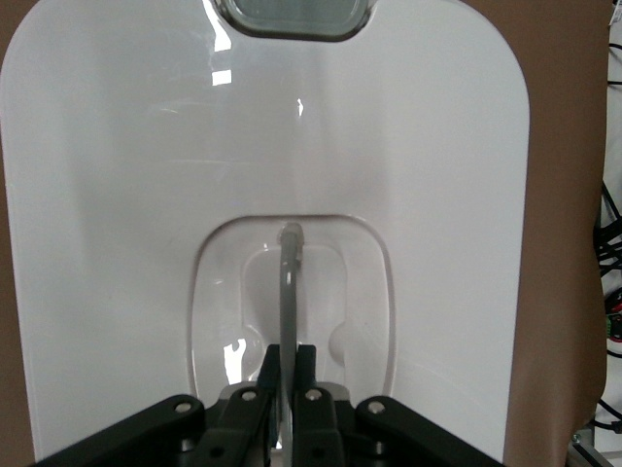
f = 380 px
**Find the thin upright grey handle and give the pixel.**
(290, 292)

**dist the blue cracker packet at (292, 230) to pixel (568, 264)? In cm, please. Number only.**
no blue cracker packet visible

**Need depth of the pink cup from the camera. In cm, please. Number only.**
pink cup not visible

